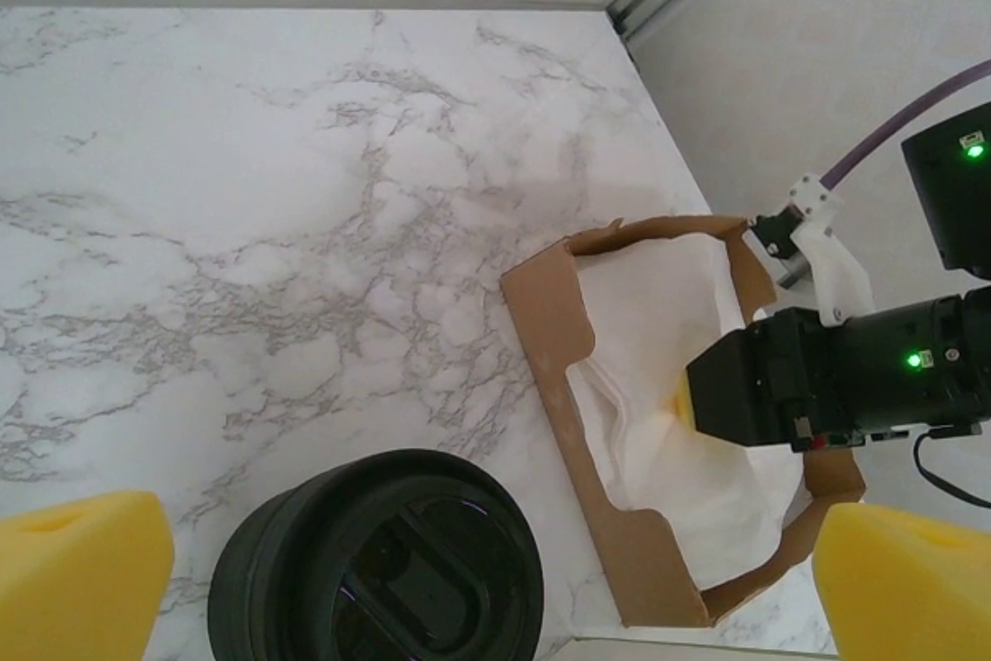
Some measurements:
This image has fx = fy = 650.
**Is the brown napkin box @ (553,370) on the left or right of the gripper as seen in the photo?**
right

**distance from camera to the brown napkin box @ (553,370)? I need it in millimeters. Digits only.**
351

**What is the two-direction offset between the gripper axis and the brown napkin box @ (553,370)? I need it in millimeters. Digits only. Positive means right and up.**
[31, -119]

